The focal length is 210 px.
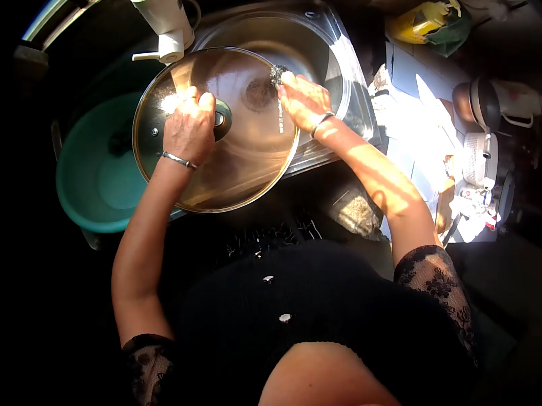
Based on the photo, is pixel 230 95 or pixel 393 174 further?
pixel 230 95

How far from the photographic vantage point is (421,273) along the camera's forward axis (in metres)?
0.17

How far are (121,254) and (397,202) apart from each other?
39.8 cm

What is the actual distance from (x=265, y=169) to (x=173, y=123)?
191 millimetres

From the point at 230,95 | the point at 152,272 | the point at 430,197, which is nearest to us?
the point at 152,272

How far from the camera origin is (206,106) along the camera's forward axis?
0.26 m

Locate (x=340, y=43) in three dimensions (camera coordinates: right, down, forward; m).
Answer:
(0.139, -0.350, 0.334)

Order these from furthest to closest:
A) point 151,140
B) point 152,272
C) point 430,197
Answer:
point 430,197 → point 151,140 → point 152,272

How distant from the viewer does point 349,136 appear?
0.989ft

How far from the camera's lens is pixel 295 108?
0.31 m

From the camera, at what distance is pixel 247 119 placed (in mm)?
503

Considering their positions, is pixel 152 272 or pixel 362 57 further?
pixel 362 57

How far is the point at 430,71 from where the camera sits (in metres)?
0.41

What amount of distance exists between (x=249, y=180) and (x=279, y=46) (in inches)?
14.83

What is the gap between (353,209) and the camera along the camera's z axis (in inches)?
24.06

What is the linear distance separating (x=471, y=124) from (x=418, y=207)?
24.82 inches

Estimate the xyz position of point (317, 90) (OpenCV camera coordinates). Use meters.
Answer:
(0.073, -0.189, 0.305)

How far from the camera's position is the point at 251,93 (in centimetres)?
50.2

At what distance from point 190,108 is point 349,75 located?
336mm

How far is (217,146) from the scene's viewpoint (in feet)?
1.26

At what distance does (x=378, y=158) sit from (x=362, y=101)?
17.8 cm

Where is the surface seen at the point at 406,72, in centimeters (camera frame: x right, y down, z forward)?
(37.3, -38.5, 41.4)

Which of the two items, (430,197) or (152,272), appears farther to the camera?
(430,197)
